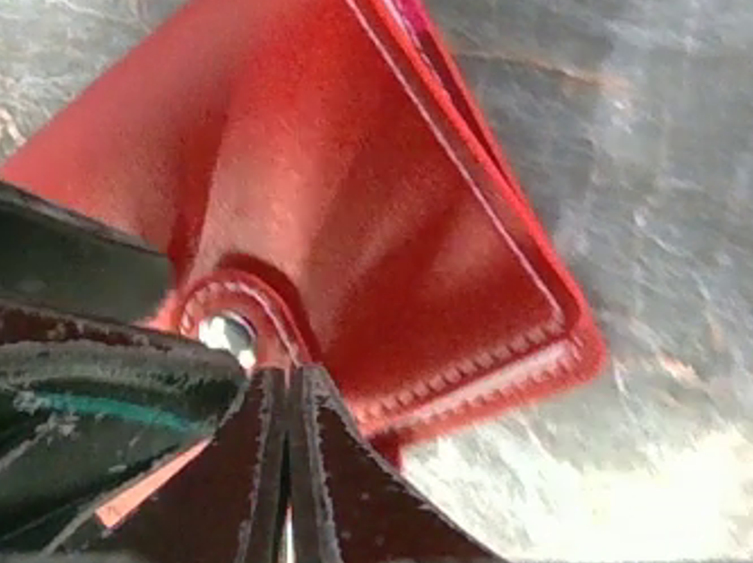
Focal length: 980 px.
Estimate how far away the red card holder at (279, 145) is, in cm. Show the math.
Real span ~ 7.8 cm
Edge pixels: (165, 23), (486, 414)
Apparent span = sqrt((486 - 165)**2 + (414 - 23)**2) = 506 px
Distance = focal length * real span / apparent span = 980 * 7.8 / 506 = 15.1 cm
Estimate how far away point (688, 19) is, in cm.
12.7
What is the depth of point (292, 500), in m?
0.095
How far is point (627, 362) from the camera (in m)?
0.147
